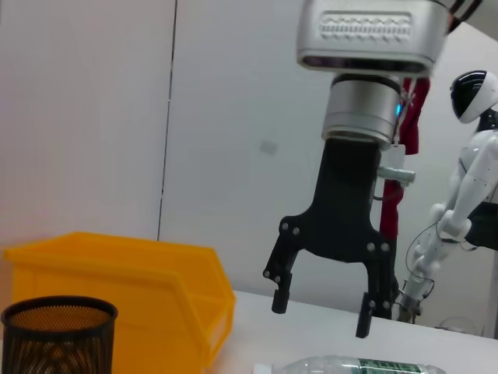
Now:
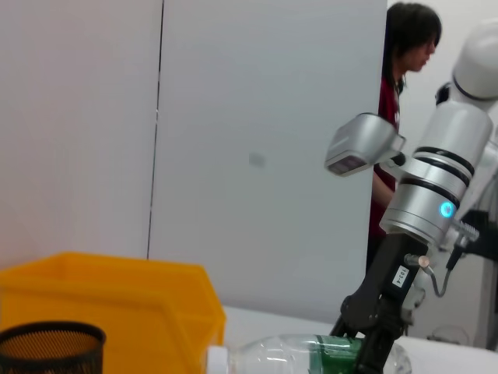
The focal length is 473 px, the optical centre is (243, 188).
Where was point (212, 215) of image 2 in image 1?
[222, 199]
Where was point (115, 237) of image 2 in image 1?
[126, 218]
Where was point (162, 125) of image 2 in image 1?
[174, 108]
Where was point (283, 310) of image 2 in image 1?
[292, 295]
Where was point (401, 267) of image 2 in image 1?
moved
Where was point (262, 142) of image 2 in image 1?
[274, 126]
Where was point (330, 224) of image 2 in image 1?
hidden
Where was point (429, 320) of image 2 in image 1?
[437, 311]
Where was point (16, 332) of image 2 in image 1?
[28, 305]
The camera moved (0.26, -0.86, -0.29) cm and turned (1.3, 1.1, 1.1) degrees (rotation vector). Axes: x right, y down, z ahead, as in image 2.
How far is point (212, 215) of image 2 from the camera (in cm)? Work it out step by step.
In image 1: (222, 199)
Lens distortion: small
With the camera's turn undone = (222, 199) rotated by (-1.3, -1.1, -1.1) degrees = (213, 210)
Disparity in y = 210 − 215 = -5 px, too small to triangulate
Depth by eye ≈ 86.3 cm
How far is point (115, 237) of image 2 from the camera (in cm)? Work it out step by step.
In image 1: (126, 218)
Lens distortion: small
With the camera's turn undone = (126, 218) rotated by (-1.3, -1.1, -1.1) degrees = (117, 231)
Disparity in y = 231 − 237 = -6 px, too small to triangulate
Depth by eye ≈ 78.3 cm
